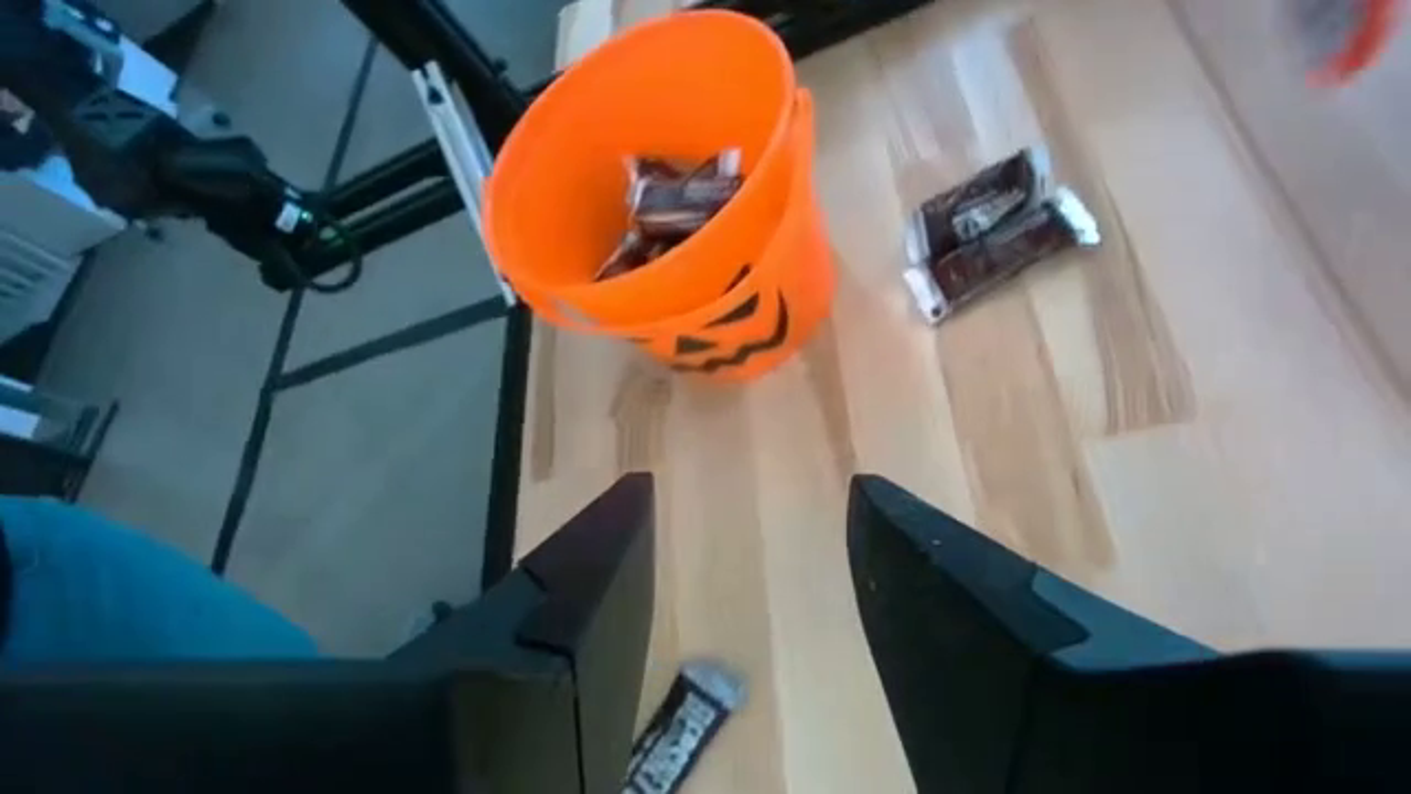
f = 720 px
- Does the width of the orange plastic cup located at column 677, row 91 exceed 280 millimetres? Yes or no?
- no
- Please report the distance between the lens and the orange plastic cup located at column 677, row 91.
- 343 millimetres
